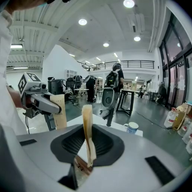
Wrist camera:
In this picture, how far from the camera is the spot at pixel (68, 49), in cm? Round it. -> Roughly 601 cm.
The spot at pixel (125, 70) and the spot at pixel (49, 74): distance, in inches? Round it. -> Roughly 257 in.
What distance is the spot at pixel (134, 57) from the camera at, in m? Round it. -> Roughly 4.64 m.
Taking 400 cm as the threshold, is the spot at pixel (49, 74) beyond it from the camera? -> No.
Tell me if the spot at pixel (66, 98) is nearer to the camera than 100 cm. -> No.
